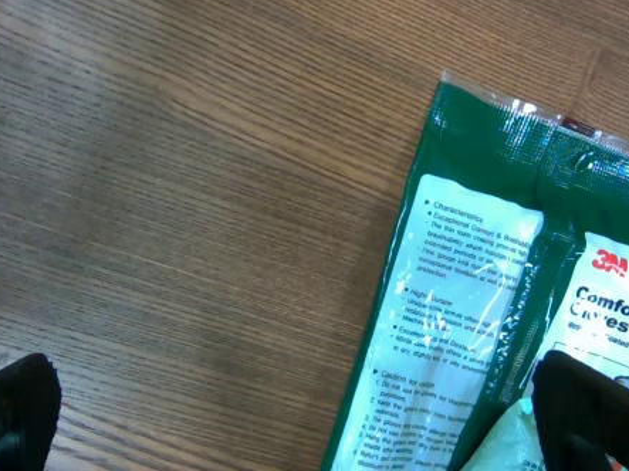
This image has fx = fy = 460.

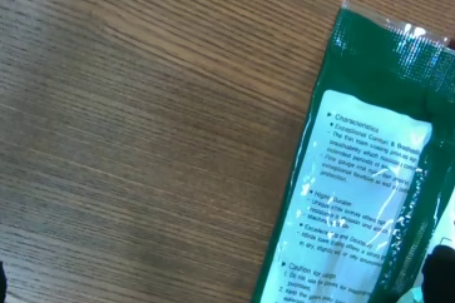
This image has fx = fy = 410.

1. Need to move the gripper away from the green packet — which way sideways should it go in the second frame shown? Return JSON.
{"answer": "left"}
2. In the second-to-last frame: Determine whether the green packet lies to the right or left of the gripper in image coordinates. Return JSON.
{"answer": "right"}
